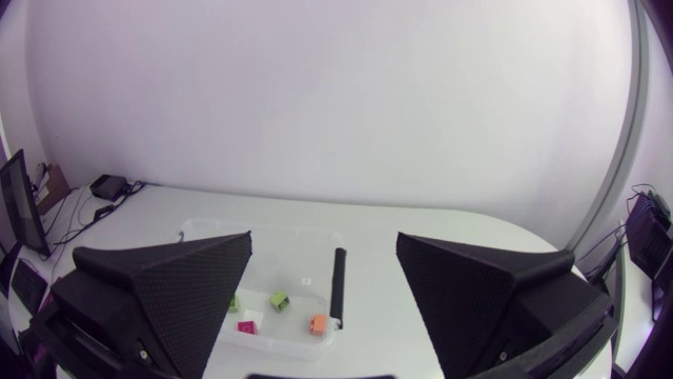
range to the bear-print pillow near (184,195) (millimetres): Not in view
the surface at (261,56) depth value (millimetres): 482
green brick in frame: Yes
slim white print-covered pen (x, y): Not found
camera depth of the orange brick near (319,323) (millimetres): 365
camera depth of the surface at (439,152) (millimetres): 551
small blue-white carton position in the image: Small blue-white carton not found
